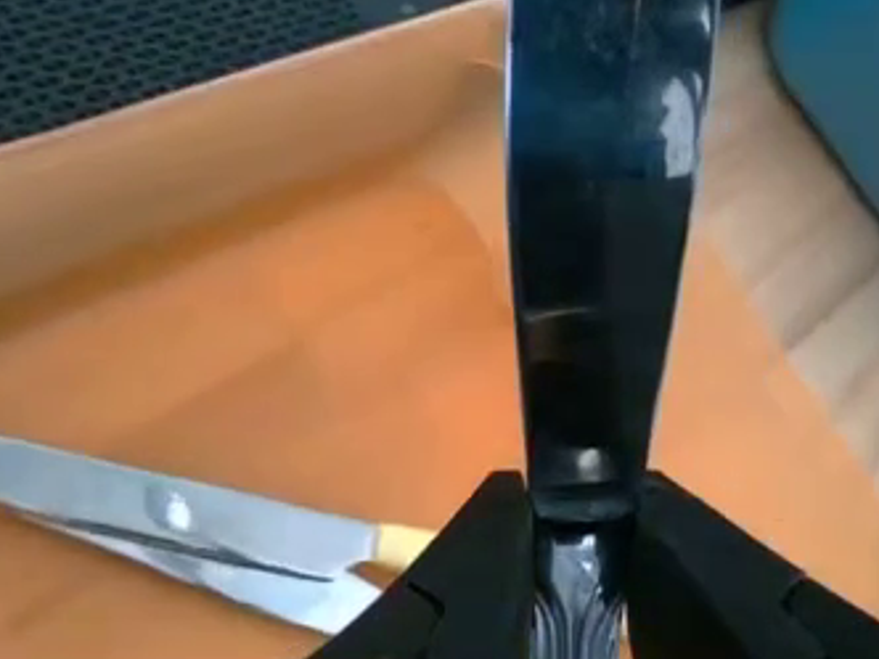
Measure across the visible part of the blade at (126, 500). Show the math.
Actual span ≈ 1.5 cm
Endpoints: (118, 537), (134, 470)
Span in the image = √((134 − 118)² + (537 − 470)²) = 69 px
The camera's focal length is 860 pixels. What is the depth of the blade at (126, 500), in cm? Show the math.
Distance from the camera = focal length × actual span ÷ span in the image = 860 × 1.5 ÷ 69 = 18.7 cm
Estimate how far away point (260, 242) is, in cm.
23.4
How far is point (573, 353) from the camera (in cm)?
8.4
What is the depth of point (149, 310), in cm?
21.3
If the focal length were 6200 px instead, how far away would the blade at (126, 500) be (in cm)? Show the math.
Distance from the camera = focal length × actual span ÷ span in the image = 6200 × 1.5 ÷ 69 = 134.8 cm
